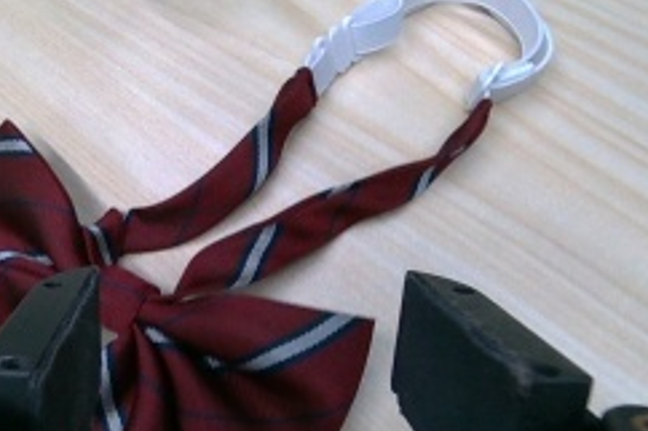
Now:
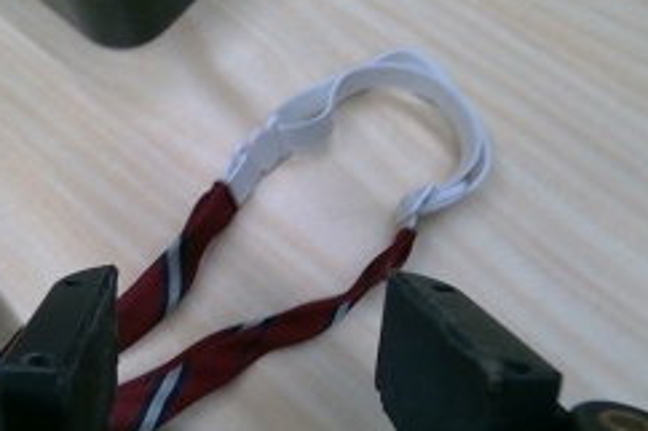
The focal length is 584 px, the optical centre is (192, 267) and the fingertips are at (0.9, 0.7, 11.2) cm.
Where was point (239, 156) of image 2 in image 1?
[318, 50]
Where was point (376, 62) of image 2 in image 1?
out of view
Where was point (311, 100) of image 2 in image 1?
[380, 4]
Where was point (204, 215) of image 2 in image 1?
[291, 96]
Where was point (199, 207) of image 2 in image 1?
[285, 89]
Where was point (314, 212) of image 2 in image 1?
[388, 108]
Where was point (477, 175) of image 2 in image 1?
[542, 57]
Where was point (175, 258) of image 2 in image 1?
[264, 133]
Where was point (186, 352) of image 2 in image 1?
[280, 214]
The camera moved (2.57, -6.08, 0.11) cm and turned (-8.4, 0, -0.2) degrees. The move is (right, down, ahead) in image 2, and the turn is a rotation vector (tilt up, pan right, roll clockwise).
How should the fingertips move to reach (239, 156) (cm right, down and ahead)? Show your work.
Match in image 1: (318, 50)
Lens distortion: small
Without the rotation = (318, 50) rotated by (8.4, 0, 0.2) degrees = (328, -53)
Shift in y = -53 - 156 = -209 px
Pixels from centre = -53 - 267 = -320 px
Depth = (focal length * move down - pixels from centre * move ahead) / shift = (584 * (-6.08) - (-320) * 0.11) / (-209) = (-3550.72 - (-35.2)) / (-209) = -3515.52 / (-209) = 16.8 cm
Right of the camera = (x - centre x) * depth / focal length = (239 - 192) * 16.8 / 584 = 1.4 cm
Down from the camera = (y - centre y) * depth / focal length = (156 - 267) * 16.8 / 584 = -3.2 cm
From the fingertips = (right, down, depth) - fingertips = (1.4, -3.2, 16.8) - (0.9, 0.7, 11.2) = (0.5, -3.9, 5.6) cm
Would closing now pinch that exact spot? no
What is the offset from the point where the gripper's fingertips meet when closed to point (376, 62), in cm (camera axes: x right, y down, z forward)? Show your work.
Match in image 1: out of view, so can't triangulate
Estimated depth ~ 17.1 cm
Right of the camera = (x - centre x) * depth / focal length = (376 - 192) * 17.1 / 584 = 5.4 cm
Down from the camera = (y - centre y) * depth / focal length = (62 - 267) * 17.1 / 584 = -6.0 cm
From the fingertips = (right, down, depth) - fingertips = (5.4, -6.0, 17.1) - (0.9, 0.7, 11.2) = (4.5, -6.7, 5.9) cm
Would closing now pinch that exact spot? no
